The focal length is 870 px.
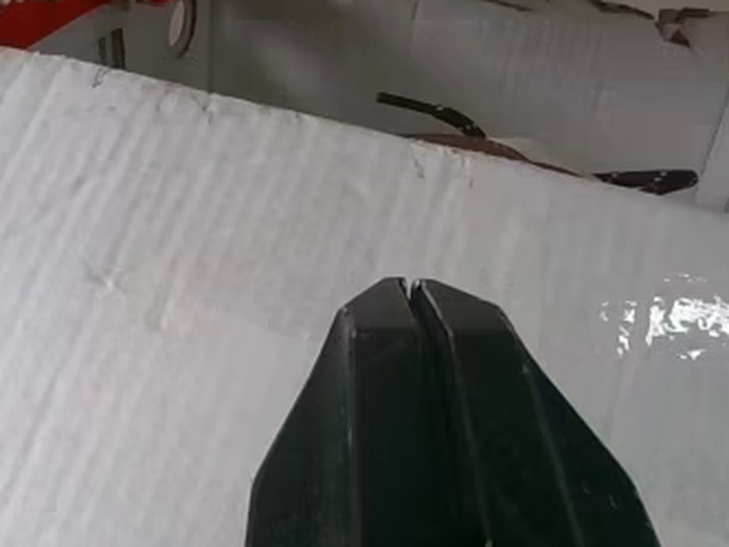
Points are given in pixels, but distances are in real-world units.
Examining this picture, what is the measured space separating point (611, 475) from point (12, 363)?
0.354 feet

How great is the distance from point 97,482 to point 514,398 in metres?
0.09

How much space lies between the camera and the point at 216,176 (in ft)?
0.51

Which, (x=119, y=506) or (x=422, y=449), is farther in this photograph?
(x=119, y=506)

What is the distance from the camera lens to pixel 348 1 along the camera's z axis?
0.938ft

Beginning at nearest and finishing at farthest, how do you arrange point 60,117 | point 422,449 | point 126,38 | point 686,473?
point 422,449, point 686,473, point 60,117, point 126,38

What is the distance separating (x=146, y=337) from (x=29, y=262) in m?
0.03

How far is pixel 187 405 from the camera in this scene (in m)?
0.14

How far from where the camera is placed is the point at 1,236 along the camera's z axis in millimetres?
152

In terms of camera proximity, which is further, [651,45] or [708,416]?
[651,45]

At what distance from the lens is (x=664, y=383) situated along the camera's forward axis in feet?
0.45

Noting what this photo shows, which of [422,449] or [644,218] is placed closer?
[422,449]

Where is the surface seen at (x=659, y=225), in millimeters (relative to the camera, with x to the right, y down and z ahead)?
(49, -8, 147)

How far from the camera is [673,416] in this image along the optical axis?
5.32 inches

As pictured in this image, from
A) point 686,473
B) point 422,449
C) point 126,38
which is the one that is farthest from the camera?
point 126,38

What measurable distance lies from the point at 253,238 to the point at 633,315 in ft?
0.21

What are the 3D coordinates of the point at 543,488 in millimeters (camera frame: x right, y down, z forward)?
(13, 16, 63)

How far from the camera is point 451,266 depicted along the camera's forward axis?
14.6 centimetres

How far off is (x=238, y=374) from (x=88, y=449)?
26mm

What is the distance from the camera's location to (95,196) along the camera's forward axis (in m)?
0.15

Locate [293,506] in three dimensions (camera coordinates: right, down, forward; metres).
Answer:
(-0.005, 0.018, 0.065)

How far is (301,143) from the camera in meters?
0.16
